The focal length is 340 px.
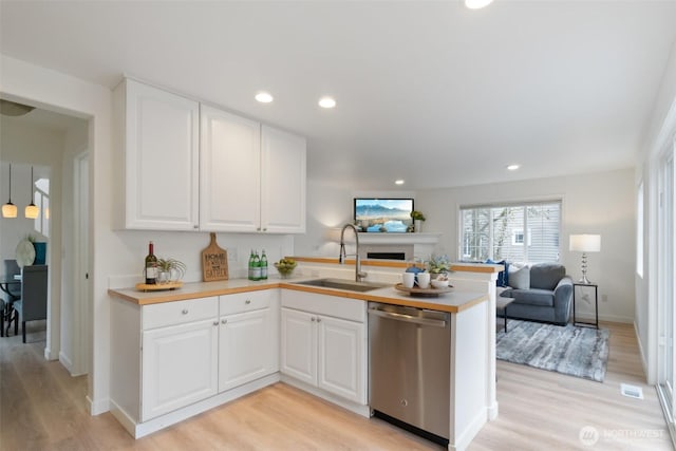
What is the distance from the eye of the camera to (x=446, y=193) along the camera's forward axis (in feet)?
22.7

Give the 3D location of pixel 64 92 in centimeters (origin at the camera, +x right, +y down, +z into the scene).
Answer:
(-184, -90, 230)

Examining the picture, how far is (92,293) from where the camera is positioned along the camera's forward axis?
2.45 meters

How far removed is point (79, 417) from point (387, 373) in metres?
2.15

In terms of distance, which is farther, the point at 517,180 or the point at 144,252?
the point at 517,180

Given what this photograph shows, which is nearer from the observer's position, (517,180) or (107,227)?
(107,227)

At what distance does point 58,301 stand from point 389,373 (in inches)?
132

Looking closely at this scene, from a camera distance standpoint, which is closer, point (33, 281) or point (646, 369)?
point (646, 369)

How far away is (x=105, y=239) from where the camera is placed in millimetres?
2469

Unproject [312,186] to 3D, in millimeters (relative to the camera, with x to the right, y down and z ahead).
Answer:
(-483, -730, 6363)

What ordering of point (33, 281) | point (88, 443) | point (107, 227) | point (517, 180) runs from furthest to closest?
point (517, 180) > point (33, 281) > point (107, 227) > point (88, 443)

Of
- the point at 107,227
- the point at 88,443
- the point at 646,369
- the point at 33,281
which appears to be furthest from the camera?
the point at 33,281

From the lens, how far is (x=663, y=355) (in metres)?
2.78

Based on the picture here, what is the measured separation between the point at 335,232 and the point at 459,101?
424cm

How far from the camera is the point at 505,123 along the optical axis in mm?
3078

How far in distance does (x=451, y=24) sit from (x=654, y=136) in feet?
7.11

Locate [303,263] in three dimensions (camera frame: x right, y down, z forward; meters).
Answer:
(-0.35, 0.39, 3.50)

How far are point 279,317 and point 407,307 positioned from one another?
123 centimetres

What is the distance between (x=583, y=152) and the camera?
4.12 metres

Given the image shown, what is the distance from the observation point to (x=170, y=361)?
2242 mm

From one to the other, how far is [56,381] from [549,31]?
14.4 ft

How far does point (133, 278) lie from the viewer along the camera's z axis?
2.61 m

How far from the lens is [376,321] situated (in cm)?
228
